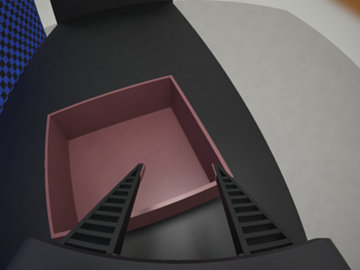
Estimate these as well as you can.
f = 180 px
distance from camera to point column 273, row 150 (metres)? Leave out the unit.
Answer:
1.31
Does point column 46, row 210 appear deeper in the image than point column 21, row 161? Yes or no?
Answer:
No.
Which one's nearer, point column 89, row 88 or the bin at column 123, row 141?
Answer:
bin at column 123, row 141
